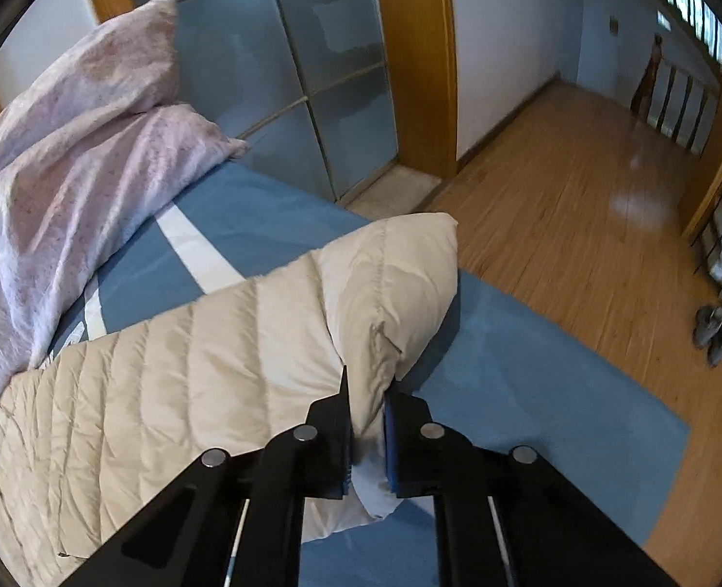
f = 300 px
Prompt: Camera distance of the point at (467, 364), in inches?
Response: 5.2 in from the camera.

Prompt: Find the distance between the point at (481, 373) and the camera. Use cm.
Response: I'd estimate 12.8 cm.

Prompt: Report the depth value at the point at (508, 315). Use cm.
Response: It's about 14.3 cm away.

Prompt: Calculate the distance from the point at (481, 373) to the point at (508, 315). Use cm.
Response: Just about 3.7 cm.

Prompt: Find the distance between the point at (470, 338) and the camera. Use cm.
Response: About 13.9 cm.

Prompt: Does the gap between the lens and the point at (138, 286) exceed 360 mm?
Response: No.

